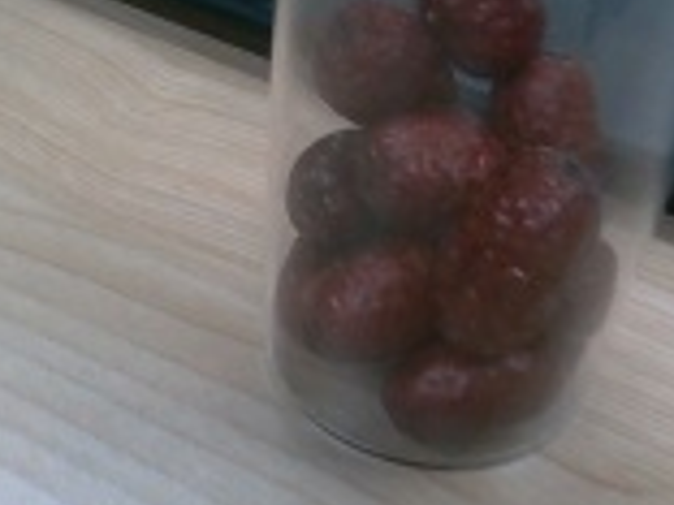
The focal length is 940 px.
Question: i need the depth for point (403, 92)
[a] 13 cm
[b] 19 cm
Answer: a

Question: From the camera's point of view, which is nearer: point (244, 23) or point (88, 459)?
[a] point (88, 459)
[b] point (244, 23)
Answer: a

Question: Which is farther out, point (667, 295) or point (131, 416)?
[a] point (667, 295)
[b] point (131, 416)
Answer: a

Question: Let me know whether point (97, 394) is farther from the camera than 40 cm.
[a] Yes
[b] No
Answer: b

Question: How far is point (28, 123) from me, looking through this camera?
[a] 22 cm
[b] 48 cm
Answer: a

